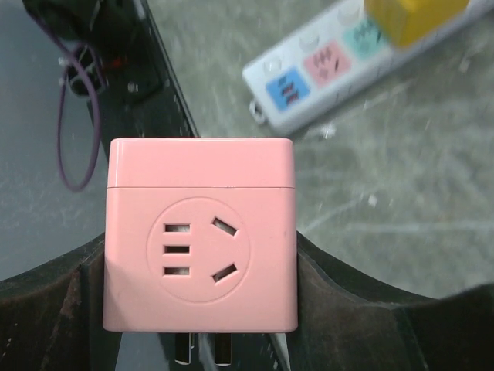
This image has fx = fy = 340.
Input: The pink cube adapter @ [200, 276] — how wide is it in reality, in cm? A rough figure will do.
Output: 6 cm
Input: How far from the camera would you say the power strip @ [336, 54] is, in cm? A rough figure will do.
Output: 31 cm
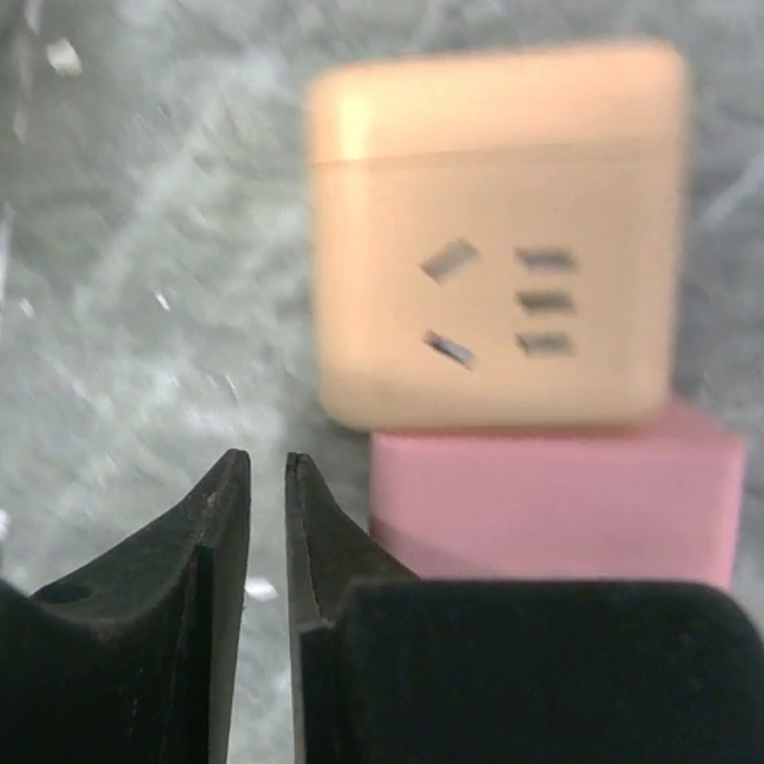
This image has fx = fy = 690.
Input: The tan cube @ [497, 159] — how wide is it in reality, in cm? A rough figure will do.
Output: 5 cm
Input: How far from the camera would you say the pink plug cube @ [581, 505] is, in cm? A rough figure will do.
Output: 11 cm
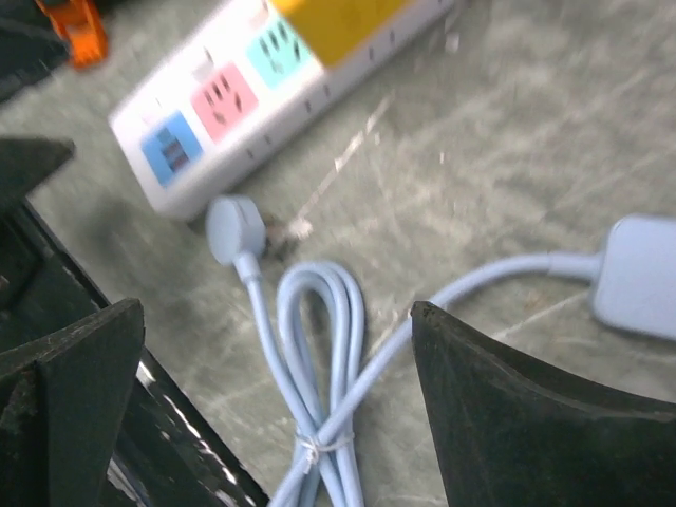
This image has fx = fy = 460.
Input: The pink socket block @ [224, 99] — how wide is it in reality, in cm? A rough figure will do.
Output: 3 cm
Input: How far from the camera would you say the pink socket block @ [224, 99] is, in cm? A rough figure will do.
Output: 25 cm
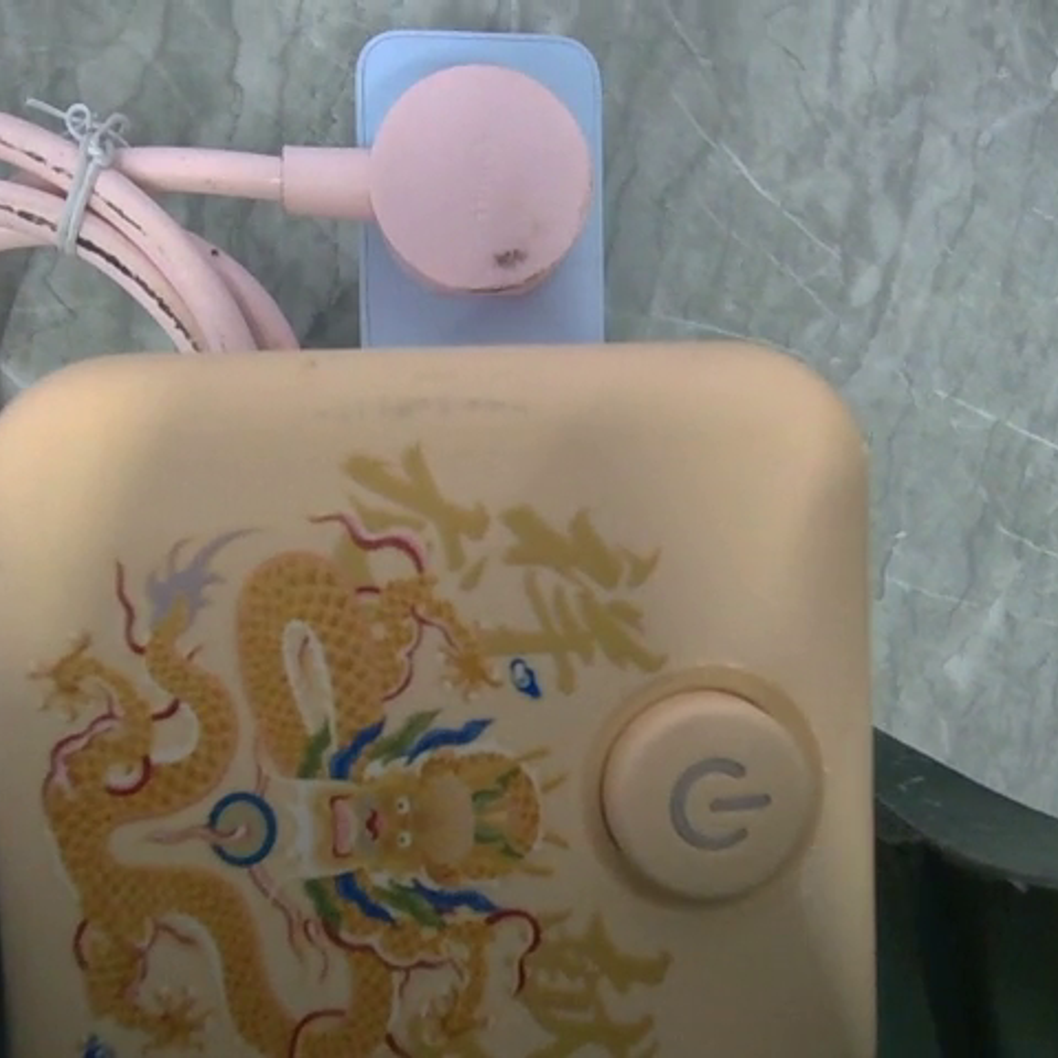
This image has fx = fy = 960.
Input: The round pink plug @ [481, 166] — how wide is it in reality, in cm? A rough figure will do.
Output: 4 cm
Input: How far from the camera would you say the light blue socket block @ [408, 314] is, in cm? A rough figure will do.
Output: 17 cm
